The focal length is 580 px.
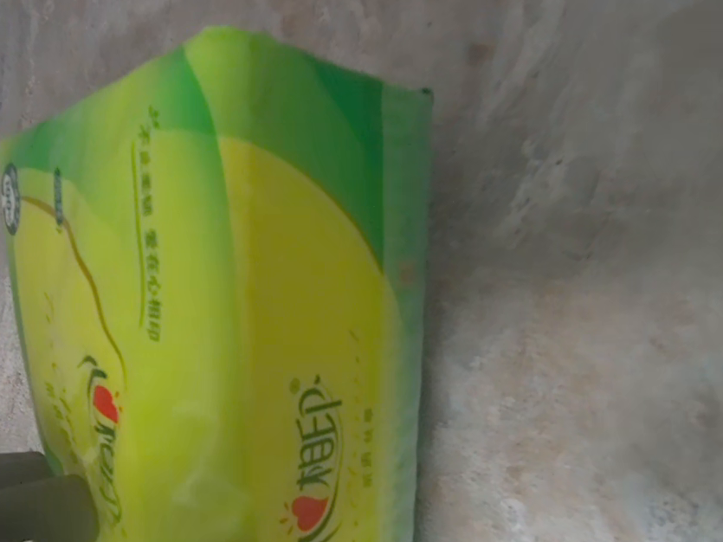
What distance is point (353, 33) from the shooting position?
6.46 inches

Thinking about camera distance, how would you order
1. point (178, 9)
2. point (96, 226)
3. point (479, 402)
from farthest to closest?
point (178, 9) > point (479, 402) > point (96, 226)

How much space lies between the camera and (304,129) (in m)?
0.109

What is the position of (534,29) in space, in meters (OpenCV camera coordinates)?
(0.035, -0.045, 0.141)

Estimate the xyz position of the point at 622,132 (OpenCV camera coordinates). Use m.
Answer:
(0.051, -0.024, 0.132)

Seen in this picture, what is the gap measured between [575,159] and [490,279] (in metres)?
0.029

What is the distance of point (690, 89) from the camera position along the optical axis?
12.6cm

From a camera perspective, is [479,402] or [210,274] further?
[479,402]

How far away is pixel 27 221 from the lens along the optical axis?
152 mm

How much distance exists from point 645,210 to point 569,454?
0.051 meters

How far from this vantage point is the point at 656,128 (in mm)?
129

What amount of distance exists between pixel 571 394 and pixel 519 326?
1.8 cm

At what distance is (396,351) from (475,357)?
2.9cm

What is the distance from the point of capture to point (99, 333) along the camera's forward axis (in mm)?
126

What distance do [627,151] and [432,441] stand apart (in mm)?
75

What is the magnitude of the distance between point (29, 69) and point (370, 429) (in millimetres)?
217

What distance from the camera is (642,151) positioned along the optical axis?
0.427 feet

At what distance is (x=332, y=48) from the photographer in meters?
0.167

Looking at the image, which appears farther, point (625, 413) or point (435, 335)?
point (435, 335)

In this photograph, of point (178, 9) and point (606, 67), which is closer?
point (606, 67)

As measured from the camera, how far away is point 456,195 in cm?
15.0

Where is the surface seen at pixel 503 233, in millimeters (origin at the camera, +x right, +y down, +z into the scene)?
(32, -6, 144)

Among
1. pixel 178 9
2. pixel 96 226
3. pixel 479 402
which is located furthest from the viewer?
pixel 178 9
